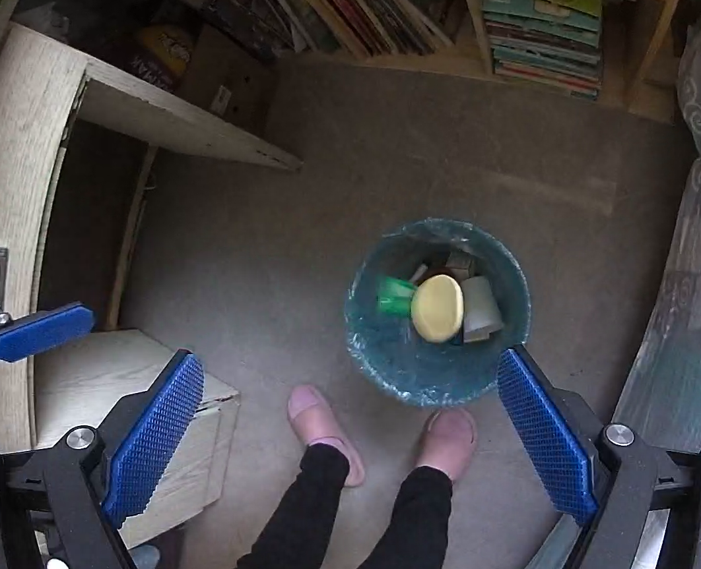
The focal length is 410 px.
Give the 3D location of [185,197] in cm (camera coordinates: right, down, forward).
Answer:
(-44.7, -22.9, 101.5)

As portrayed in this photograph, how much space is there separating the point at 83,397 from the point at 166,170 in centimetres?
67.9

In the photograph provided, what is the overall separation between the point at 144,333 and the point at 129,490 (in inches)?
45.71

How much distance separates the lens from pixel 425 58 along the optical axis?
769 millimetres

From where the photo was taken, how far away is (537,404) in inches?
3.45

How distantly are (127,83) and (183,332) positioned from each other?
2.349ft

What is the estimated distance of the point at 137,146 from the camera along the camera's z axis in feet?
3.122

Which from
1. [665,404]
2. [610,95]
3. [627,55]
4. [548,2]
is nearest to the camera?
[665,404]

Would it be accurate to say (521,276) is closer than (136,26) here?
Yes

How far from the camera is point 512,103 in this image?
2.346 feet

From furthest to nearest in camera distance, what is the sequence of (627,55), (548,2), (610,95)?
(610,95)
(627,55)
(548,2)

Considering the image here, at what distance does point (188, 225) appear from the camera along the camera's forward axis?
3.315 ft

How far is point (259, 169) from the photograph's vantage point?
934 millimetres

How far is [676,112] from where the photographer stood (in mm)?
563

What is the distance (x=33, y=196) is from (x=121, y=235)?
2.262ft

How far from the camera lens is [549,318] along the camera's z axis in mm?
701

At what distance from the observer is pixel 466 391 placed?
0.508 metres

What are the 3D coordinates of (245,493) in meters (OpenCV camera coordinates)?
(-0.276, 0.563, 0.951)

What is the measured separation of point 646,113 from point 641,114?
0.013 meters

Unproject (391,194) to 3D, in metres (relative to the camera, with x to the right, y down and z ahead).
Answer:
(0.084, -0.184, 0.818)

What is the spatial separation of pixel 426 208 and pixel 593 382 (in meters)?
0.485

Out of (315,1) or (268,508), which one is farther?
(268,508)

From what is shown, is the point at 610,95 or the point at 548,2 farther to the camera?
the point at 610,95
